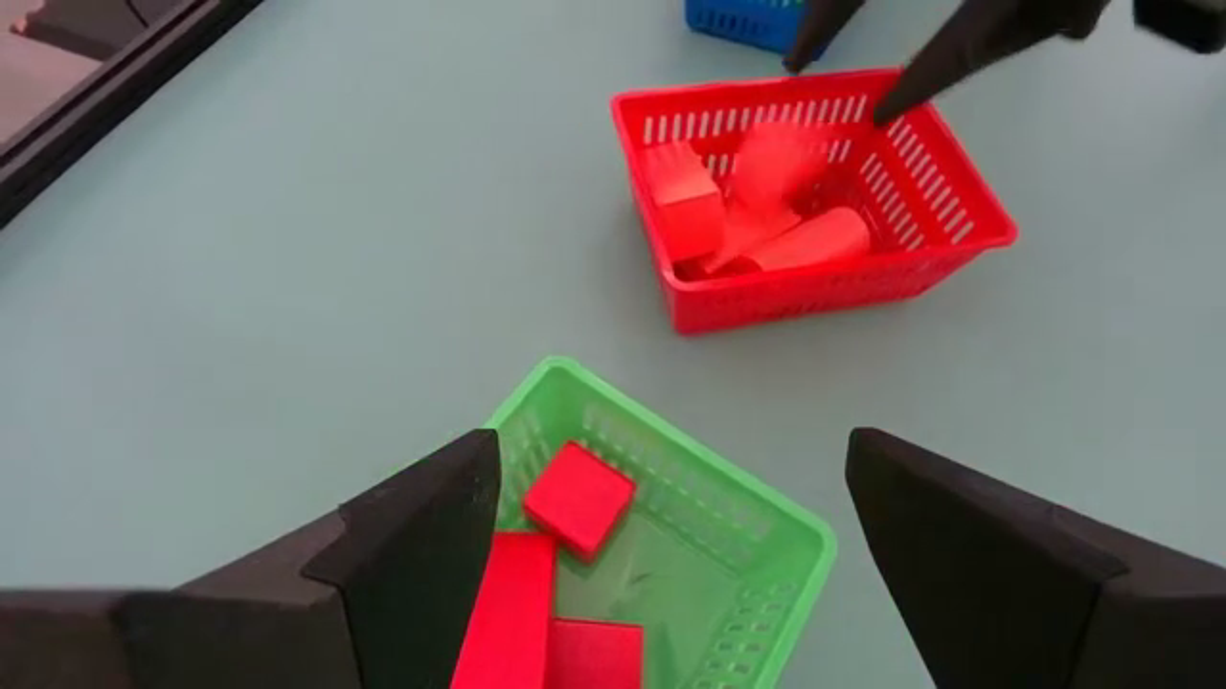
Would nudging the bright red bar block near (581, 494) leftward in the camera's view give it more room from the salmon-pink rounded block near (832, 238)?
Yes.
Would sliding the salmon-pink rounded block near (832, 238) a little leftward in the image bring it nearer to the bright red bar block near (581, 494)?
Yes.
